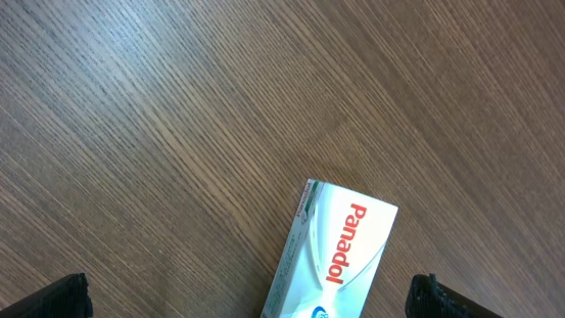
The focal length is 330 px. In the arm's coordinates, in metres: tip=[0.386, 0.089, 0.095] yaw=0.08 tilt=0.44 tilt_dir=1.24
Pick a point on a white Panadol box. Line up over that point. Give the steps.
White Panadol box: pixel (343, 219)
Going straight down, the gripper lands at: (216, 220)
Offset right in the picture ≈ 0.070 m
Offset up in the picture ≈ 0.003 m
Picture right, in the arm's axes = (cos(yaw), sin(yaw)) = (cos(0.08), sin(0.08)) = (0.997, 0.080)
Picture up, in the arm's axes = (-sin(yaw), cos(yaw)) = (-0.080, 0.997)
Move = offset right × picture right + offset up × picture up = 0.070 × (0.997, 0.080) + 0.003 × (-0.080, 0.997) = (0.070, 0.009) m
Target = tip + move = (0.386, 0.089) + (0.070, 0.009) = (0.456, 0.098) m
Length of the move = √(0.070² + 0.009²) = 0.071 m
Lined up already (within 0.02 m)? 0.071 ≥ 0.02, so no
